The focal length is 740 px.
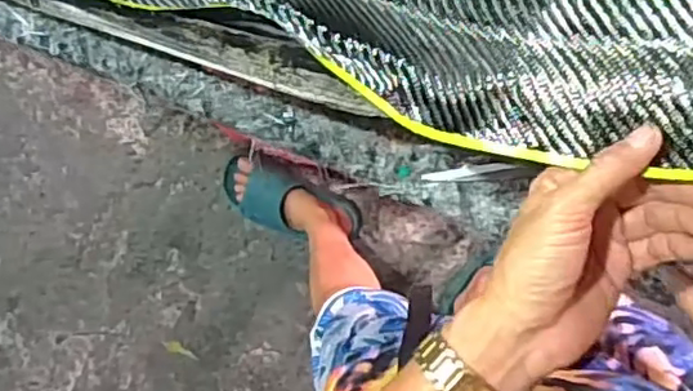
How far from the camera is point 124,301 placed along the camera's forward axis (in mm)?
1458

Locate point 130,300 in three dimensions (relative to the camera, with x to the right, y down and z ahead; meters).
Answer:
(-0.422, 0.199, 1.448)

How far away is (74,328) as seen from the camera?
1.493 m

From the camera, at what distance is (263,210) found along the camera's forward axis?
1400 mm

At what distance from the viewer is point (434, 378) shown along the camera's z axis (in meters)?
0.381

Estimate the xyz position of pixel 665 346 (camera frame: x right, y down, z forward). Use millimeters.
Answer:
(269, 125, 661)

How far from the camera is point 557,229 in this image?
368 mm

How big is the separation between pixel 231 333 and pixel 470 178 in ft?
3.242

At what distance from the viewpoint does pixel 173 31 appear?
504 mm

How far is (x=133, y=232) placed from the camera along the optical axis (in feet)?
4.705

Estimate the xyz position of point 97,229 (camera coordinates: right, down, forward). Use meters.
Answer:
(-0.494, 0.063, 1.455)

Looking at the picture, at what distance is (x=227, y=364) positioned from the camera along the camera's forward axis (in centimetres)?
147.1

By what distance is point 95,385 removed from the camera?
1.475 metres

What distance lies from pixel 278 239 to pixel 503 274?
1063 millimetres

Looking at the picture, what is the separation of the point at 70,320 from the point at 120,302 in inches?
4.75
